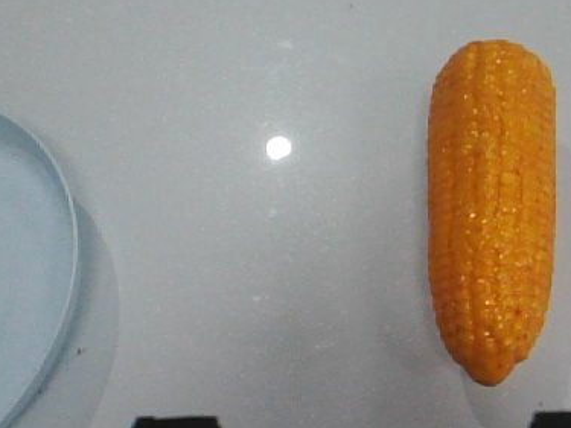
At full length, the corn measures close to five inches.
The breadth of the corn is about two inches.
